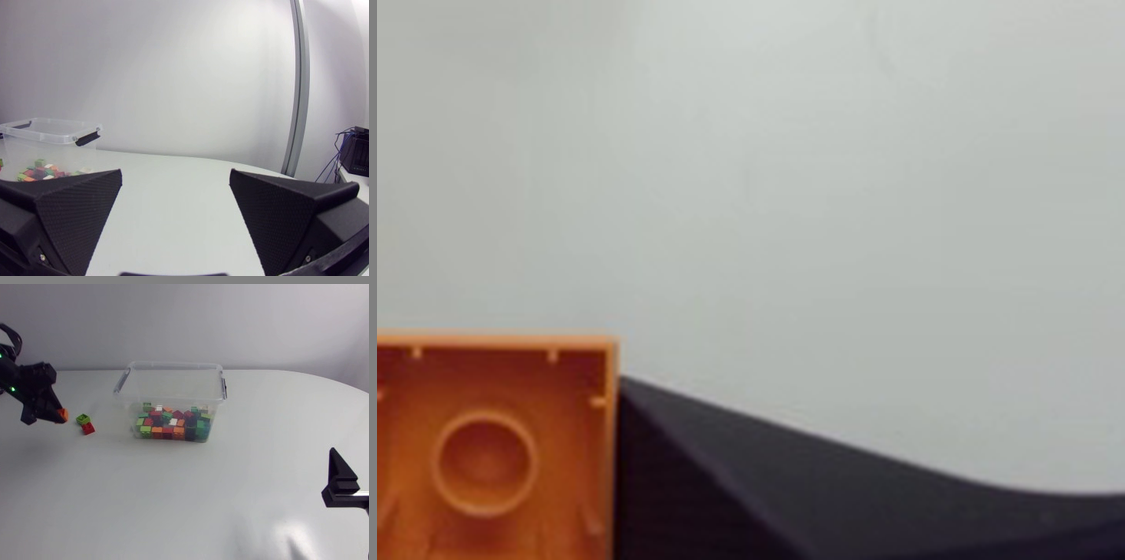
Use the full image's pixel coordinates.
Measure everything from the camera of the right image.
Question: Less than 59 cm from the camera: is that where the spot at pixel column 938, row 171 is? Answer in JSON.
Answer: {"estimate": true}

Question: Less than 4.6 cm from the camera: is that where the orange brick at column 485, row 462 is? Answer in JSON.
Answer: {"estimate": false}

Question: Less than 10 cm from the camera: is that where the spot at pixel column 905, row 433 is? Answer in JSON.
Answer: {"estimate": false}

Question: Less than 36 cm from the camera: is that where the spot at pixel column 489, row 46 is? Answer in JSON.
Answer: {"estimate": true}

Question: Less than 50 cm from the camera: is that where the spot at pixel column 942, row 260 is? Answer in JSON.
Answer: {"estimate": true}

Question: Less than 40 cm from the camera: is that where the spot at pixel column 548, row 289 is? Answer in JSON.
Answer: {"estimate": true}

